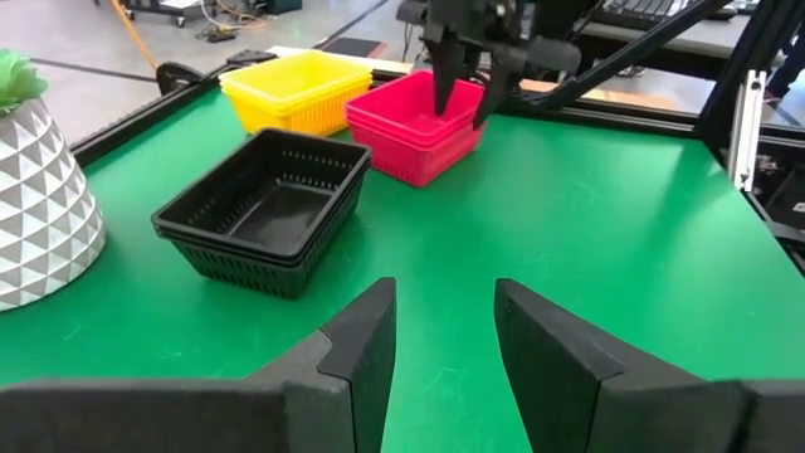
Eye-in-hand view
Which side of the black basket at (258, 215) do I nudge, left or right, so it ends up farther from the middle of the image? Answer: right
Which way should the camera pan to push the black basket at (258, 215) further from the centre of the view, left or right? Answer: right
